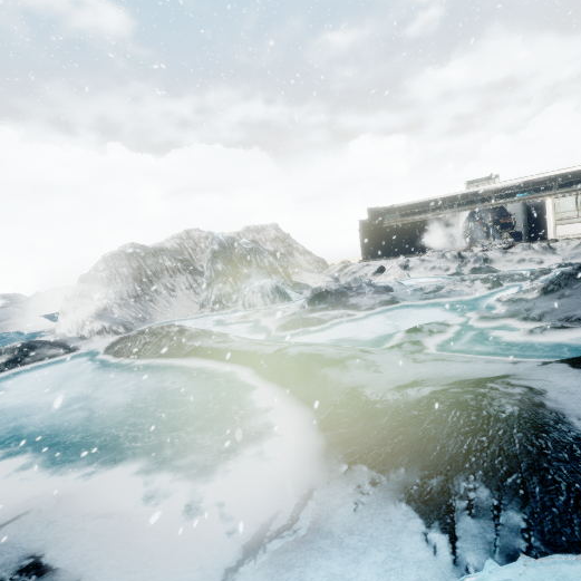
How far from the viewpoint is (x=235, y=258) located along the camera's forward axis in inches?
1050

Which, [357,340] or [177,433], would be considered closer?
[177,433]

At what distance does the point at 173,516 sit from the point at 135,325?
16799 millimetres

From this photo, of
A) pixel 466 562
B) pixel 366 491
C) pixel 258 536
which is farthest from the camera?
pixel 366 491

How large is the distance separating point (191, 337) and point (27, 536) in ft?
29.9

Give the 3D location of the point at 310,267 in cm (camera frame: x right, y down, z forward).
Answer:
(169, -198, 3067)

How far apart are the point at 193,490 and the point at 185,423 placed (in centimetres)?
254

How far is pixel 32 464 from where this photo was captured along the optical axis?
6.62 m

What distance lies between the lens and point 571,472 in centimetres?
364

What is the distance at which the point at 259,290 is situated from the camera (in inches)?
847

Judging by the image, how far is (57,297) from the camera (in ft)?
178

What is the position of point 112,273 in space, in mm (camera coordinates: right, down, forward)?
(-11317, -1036, 22433)

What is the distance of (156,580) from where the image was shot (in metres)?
3.64

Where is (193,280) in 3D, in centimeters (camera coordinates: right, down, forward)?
(-701, -70, 2559)

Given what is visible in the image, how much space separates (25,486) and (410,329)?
9806mm

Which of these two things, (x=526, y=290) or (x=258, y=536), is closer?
(x=258, y=536)

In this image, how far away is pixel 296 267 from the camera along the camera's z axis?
2935cm

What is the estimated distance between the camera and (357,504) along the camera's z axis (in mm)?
4084

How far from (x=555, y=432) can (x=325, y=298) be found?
13.4m

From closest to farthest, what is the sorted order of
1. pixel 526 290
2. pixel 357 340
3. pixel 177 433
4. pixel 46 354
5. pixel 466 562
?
pixel 466 562, pixel 177 433, pixel 357 340, pixel 526 290, pixel 46 354

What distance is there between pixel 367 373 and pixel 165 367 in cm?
714

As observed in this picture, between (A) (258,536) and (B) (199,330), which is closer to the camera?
(A) (258,536)

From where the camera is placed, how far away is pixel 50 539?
436 cm
